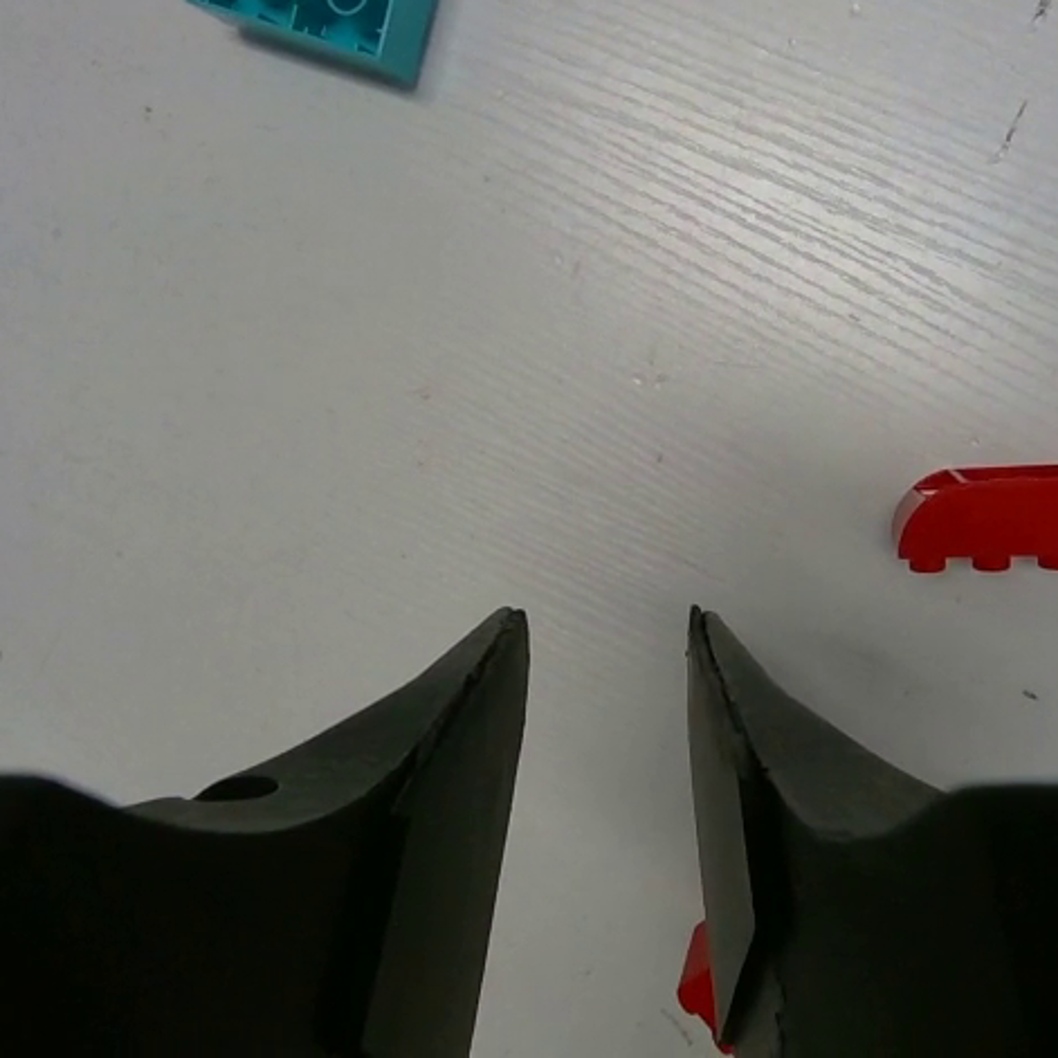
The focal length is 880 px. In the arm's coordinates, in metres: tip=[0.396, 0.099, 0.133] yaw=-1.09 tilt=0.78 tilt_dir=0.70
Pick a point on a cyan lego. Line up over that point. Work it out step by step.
Cyan lego: at (369, 25)
Going straight down, the gripper lands at: (705, 537)
Gap right in the image ≈ -0.094 m
Gap up in the image ≈ 0.143 m
Image right, in the arm's axes = (cos(yaw), sin(yaw)) = (cos(-1.09), sin(-1.09)) = (0.462, -0.887)
Image up, in the arm's axes = (-sin(yaw), cos(yaw)) = (0.887, 0.462)
Move = gap right · image right + gap up · image up = -0.094 · (0.462, -0.887) + 0.143 · (0.887, 0.462) = (0.083, 0.149) m
Goal = tip + move = (0.396, 0.099) + (0.083, 0.149) = (0.479, 0.248) m
Length of the move = √(0.083² + 0.149²) = 0.171 m
Lined up before the move (within 0.02 m)? 0.171 ≥ 0.02, so no
